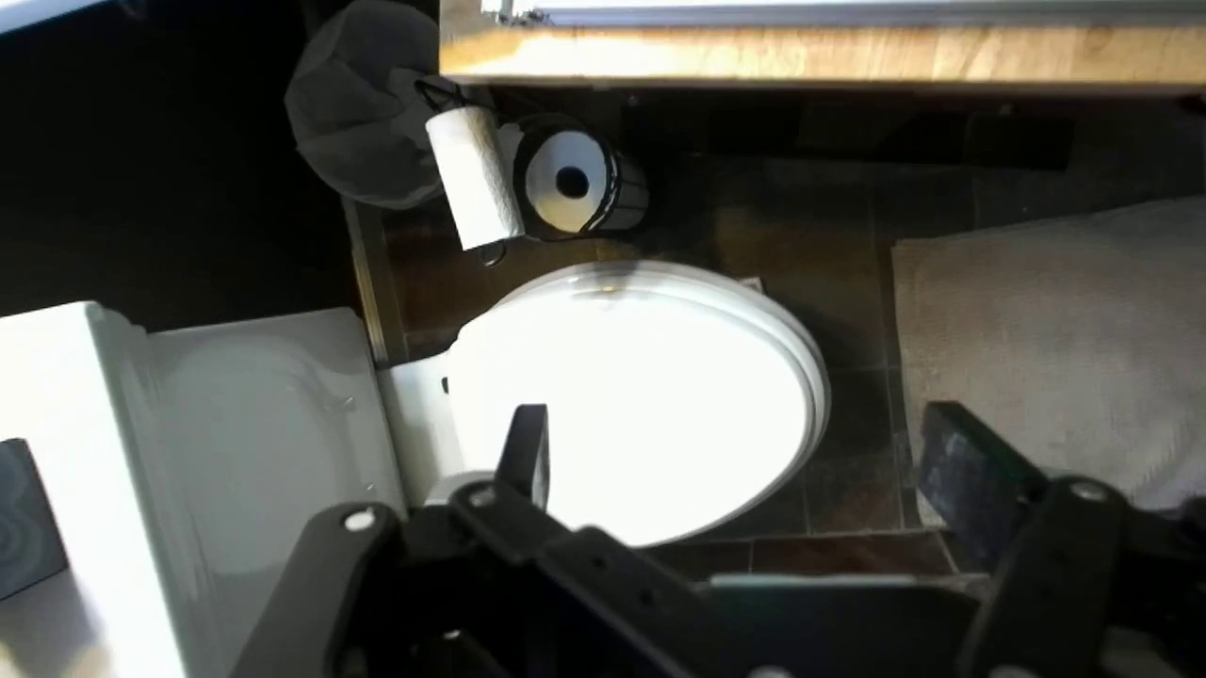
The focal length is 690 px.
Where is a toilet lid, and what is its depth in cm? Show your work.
Pixel: (651, 394)
Opposite edges: (449, 361), (801, 461)
Size in pixels = √((801 - 449)² + (461 - 361)²) = 366 px
True size ≈ 44.5 cm
Distance from the camera = focal length × true size / size in pixels = 690 × 44.5 / 366 = 83.9 cm
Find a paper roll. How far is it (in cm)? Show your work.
Pixel: (477, 178)
Opposite edges: (455, 107), (495, 243)
Size in pixels = √((495 - 455)² + (243 - 107)²) = 142 px
True size ≈ 11.8 cm
Distance from the camera = focal length × true size / size in pixels = 690 × 11.8 / 142 = 57.3 cm
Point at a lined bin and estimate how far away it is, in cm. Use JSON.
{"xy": [357, 112], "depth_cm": 108.3}
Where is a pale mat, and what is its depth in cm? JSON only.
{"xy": [1044, 319], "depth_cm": 104.6}
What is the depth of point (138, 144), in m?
0.809
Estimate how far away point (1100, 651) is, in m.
0.077
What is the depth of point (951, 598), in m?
0.095
